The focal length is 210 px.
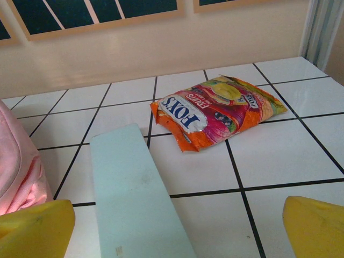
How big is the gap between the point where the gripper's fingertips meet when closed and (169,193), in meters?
0.13

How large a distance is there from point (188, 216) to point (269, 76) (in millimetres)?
297

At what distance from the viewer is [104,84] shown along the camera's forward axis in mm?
457

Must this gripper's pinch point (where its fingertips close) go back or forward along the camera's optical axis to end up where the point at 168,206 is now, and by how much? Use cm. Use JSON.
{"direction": "forward", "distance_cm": 8.4}

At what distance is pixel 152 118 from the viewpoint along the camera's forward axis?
1.076ft

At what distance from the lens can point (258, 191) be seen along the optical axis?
202 millimetres

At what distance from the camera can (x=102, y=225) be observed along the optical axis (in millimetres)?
172

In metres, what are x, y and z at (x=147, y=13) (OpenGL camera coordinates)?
(-0.048, 0.231, -0.413)

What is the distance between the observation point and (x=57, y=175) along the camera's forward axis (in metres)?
0.26

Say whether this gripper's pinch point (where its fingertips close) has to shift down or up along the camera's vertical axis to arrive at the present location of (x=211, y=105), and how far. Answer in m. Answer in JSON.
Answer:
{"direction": "up", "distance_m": 0.067}

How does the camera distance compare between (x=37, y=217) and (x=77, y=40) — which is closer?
(x=37, y=217)

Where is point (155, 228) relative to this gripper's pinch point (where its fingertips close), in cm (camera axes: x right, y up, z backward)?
(-1.5, -4.1, -7.0)

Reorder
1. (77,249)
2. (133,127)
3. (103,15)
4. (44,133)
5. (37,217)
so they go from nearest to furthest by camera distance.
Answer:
(37,217) < (77,249) < (133,127) < (44,133) < (103,15)

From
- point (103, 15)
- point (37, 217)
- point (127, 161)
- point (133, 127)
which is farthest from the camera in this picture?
point (103, 15)

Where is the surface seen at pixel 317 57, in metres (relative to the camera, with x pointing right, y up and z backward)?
(0.293, 0.149, -0.424)

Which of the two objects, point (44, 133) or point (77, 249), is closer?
point (77, 249)

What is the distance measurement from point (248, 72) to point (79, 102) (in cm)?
32.6

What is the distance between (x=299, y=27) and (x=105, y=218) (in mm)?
491

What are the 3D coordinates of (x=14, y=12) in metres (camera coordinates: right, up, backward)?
(-0.307, 0.232, -0.412)

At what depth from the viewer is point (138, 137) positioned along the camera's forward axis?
0.26 metres

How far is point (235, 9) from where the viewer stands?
409mm

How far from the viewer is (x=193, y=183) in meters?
0.22

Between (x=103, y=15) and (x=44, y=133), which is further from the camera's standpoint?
(x=103, y=15)

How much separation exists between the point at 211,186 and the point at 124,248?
0.329ft

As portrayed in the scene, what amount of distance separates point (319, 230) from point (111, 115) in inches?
12.71

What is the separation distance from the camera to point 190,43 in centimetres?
44.4

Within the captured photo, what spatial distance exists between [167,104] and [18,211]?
0.23 metres
